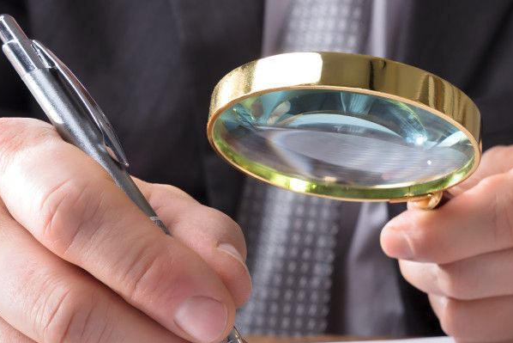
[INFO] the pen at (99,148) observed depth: 0.341 metres
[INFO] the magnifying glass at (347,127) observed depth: 0.346 metres
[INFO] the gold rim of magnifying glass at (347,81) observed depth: 0.304 metres
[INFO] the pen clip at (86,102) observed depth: 0.345 metres
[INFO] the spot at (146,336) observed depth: 0.324 metres
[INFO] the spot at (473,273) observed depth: 0.417 metres
